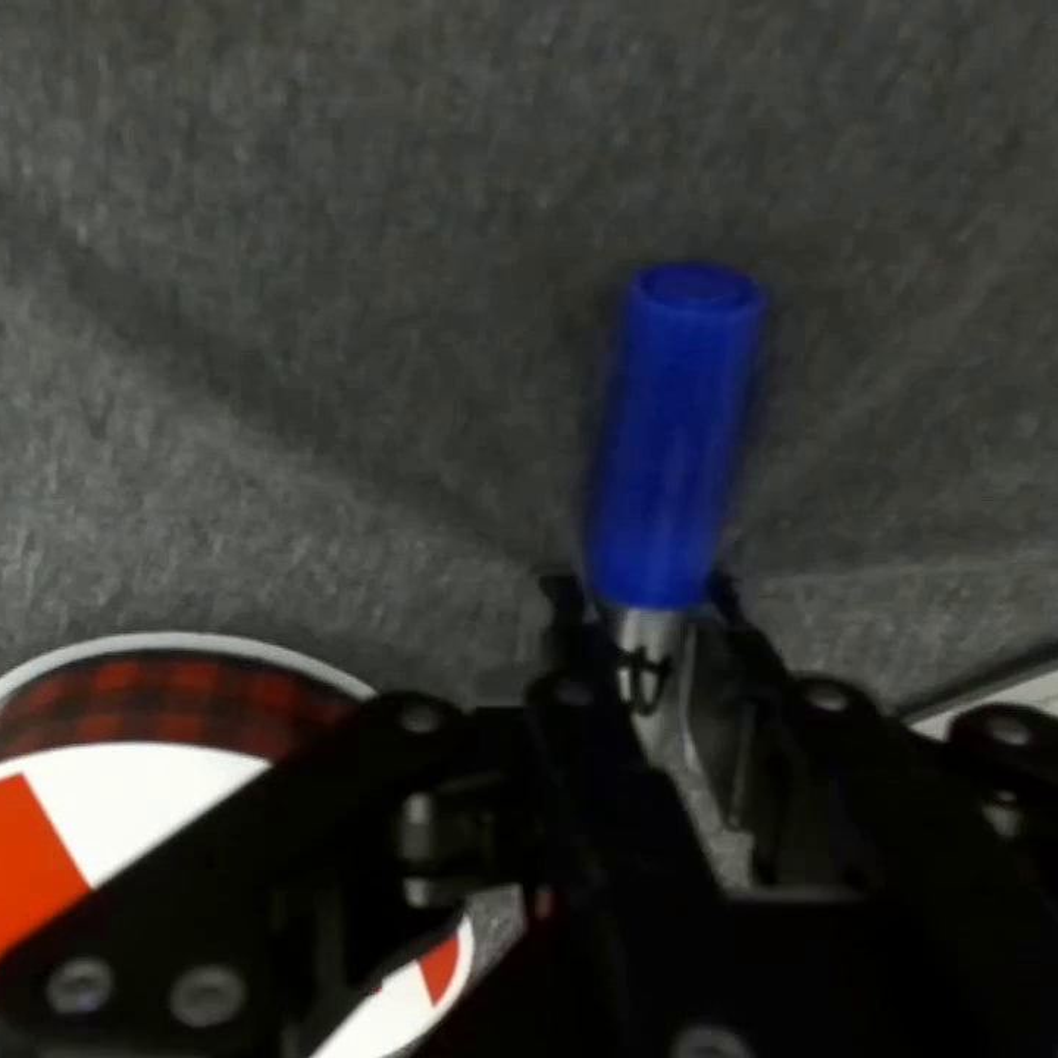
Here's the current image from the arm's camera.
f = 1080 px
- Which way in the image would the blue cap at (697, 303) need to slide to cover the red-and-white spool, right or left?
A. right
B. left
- B
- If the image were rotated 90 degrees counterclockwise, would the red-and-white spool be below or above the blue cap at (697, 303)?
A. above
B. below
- B
